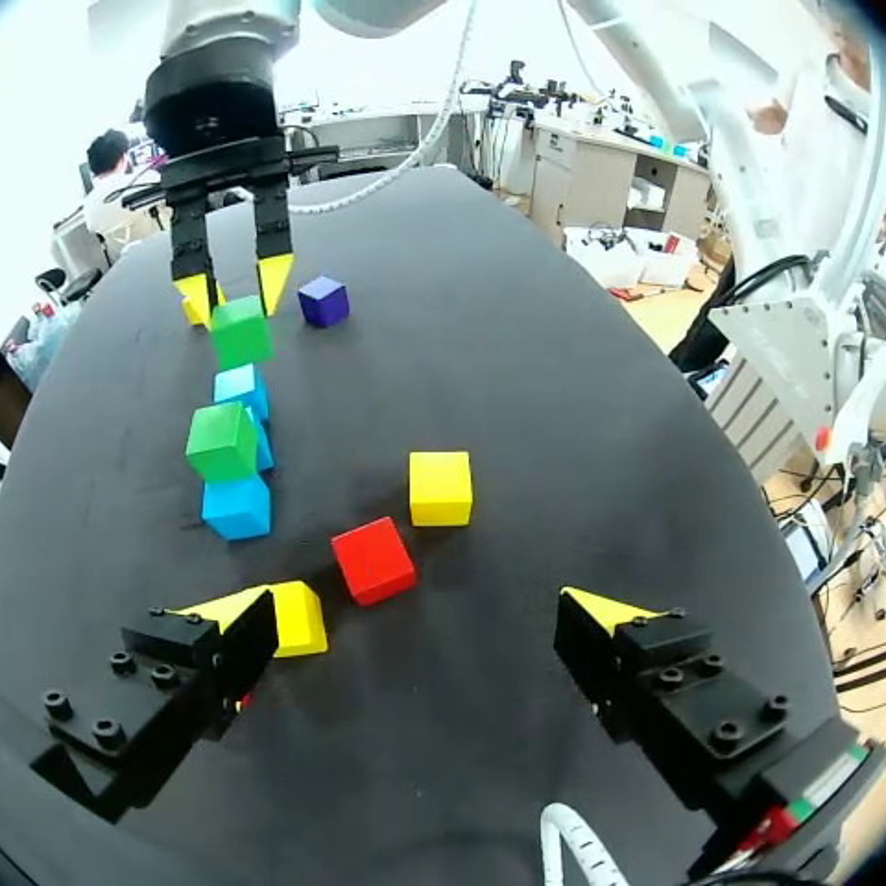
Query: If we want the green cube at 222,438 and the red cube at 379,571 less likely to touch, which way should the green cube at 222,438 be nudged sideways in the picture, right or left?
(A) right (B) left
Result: B
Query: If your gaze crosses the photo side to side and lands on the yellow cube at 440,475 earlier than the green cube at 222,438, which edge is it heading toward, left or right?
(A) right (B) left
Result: B
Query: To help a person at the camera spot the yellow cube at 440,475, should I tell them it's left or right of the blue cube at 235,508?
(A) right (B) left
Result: A
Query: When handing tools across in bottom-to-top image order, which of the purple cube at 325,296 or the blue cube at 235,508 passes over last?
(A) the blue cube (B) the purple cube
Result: B
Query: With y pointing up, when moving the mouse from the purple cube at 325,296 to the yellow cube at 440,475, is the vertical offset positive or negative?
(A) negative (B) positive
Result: A
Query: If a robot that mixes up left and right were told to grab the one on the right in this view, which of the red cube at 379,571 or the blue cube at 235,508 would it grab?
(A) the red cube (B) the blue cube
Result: B
